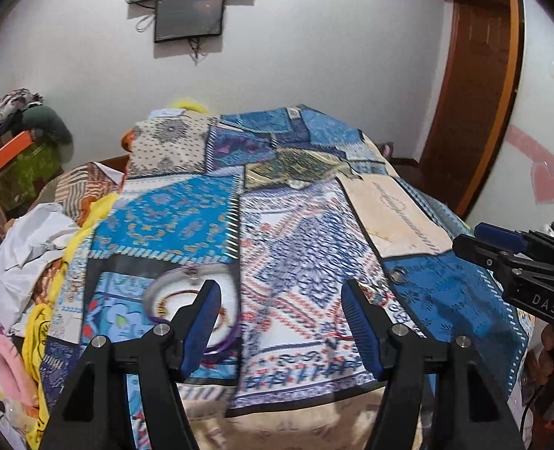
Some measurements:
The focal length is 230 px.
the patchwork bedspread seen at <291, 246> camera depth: 27 centimeters.
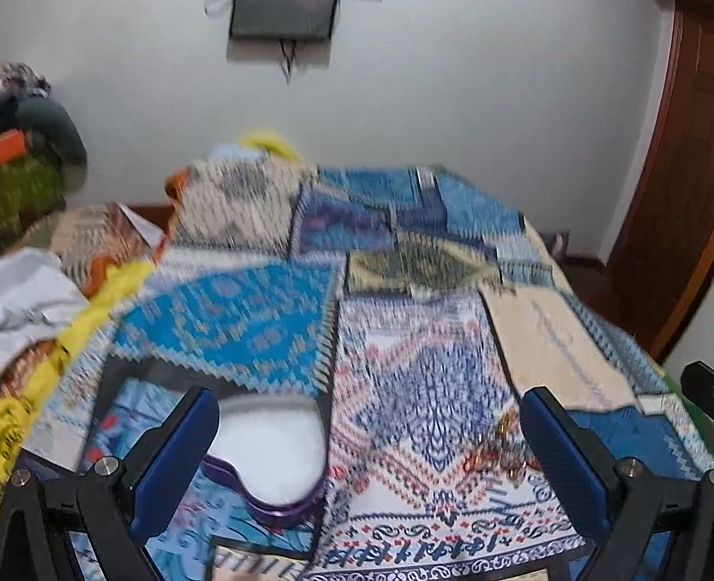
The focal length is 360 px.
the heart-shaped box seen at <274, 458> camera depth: 22 centimeters.
